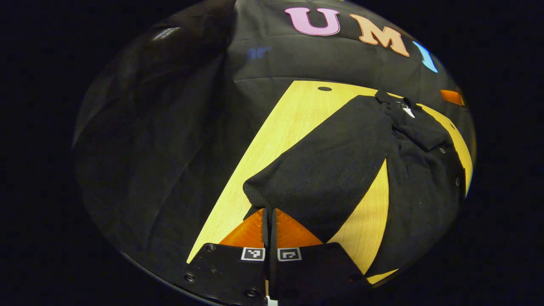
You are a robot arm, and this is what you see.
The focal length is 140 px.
Q1. How far back from the lens is the tabletop near (289, 127)? (Unit: cm) Roughly is fine. Don't use digits.
A1. Twenty-six centimetres.

Q2. Need the closer of pixel (315, 125) and pixel (173, 113) to the camera.
A2. Pixel (315, 125).

Q3. Verify: pixel (210, 68) has smaller depth from the camera than pixel (260, 172). Return a boolean.
A3. False

